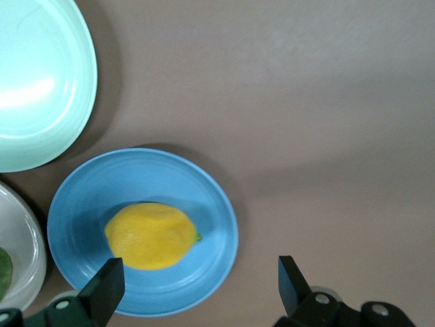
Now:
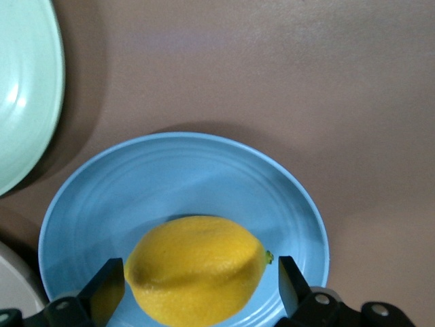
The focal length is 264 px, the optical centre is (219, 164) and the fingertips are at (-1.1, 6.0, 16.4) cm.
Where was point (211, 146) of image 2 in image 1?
[174, 162]
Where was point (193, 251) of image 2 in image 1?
[150, 221]
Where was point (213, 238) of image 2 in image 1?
[164, 216]
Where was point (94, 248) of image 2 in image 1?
[86, 213]
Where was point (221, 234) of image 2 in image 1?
[170, 215]
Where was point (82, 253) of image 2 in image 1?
[77, 215]
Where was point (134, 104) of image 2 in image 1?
[135, 120]
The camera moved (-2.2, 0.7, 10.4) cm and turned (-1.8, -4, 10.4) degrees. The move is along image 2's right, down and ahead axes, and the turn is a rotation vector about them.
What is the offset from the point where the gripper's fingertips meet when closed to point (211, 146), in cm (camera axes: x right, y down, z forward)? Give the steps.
In image 1: (174, 162)
Lens distortion: small
Corrected for the turn = (174, 162) rotated by (1.8, 4, -10.4) degrees = (192, 160)
Shift in x = 192 - 211 = -19 px
Pixels from centre = 192 - 219 = -27 px
Depth = (focal length · move right - pixels from centre · move ahead) / shift = (264 · (-2.2) - (-27) · 10.4) / (-19) = (-580.8 - (-280.8)) / (-19) = -300 / (-19) = 15.8 cm
Right of the camera = (x - centre x) · depth / focal length = (211 - 219) · 15.8 / 264 = -0.5 cm
Down from the camera = (y - centre y) · depth / focal length = (146 - 164) · 15.8 / 264 = -1.1 cm
Offset = (right, down, depth) - fingertips = (-0.5, -1.1, 15.8) - (-1.1, 6.0, 16.4) = (0.6, -7.1, -0.6) cm
Between the fingers? no
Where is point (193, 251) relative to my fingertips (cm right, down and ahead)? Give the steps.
In image 1: (150, 221)
Lens distortion: small
Corrected for the turn = (150, 221) rotated by (1.8, 4, -10.4) degrees = (180, 221)
Shift in y = 221 - 251 = -30 px
Pixels from centre = 221 - 164 = 57 px
Depth = (focal length · move down - pixels from centre · move ahead) / shift = (264 · 0.7 - 57 · 10.4) / (-30) = (184.8 - 592.8) / (-30) = -408 / (-30) = 13.6 cm
Right of the camera = (x - centre x) · depth / focal length = (193 - 219) · 13.6 / 264 = -1.3 cm
Down from the camera = (y - centre y) · depth / focal length = (251 - 164) · 13.6 / 264 = 4.5 cm
Offset = (right, down, depth) - fingertips = (-1.3, 4.5, 13.6) - (-1.1, 6.0, 16.4) = (-0.2, -1.5, -2.8) cm
Between the fingers? no
